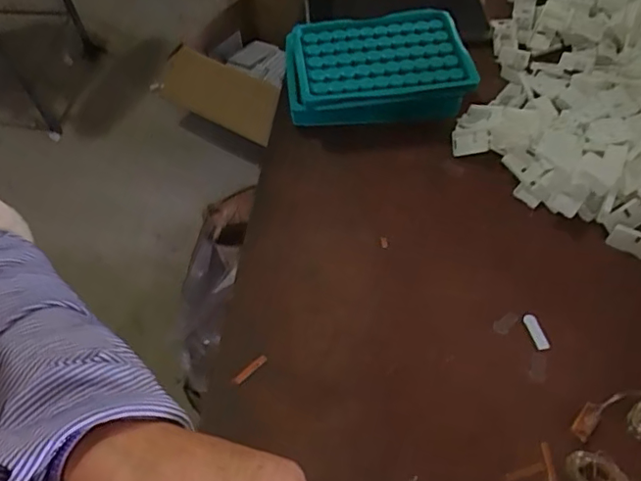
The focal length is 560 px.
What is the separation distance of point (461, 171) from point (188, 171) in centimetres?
125.9

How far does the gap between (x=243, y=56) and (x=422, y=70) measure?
4.375 feet

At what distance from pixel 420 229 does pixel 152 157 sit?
4.512ft

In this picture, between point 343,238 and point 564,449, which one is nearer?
point 564,449

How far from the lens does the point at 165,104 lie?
163.0 cm

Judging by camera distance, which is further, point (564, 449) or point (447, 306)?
point (447, 306)

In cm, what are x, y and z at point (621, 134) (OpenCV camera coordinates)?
(22.1, -7.8, 40.8)

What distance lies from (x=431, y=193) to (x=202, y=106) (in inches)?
49.20

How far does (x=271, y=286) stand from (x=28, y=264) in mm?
144

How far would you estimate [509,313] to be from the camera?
35.4 cm

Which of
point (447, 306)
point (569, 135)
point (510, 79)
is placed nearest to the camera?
point (447, 306)

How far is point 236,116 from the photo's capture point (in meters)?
1.462

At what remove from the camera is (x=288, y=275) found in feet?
1.229

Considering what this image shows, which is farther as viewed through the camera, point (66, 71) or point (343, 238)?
point (66, 71)

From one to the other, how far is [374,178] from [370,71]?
3.49 inches

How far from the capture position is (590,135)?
0.423 metres

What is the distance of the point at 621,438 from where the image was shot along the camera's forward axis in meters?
0.306

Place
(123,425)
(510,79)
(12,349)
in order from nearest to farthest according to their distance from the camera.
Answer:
(123,425)
(12,349)
(510,79)

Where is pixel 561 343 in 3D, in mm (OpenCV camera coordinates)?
(148, 63, 344)

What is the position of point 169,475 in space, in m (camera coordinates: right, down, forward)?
(-0.058, 0.090, 0.215)

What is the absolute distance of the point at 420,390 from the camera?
12.86 inches

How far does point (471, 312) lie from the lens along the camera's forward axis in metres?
0.358

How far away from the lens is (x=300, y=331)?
34.4 centimetres
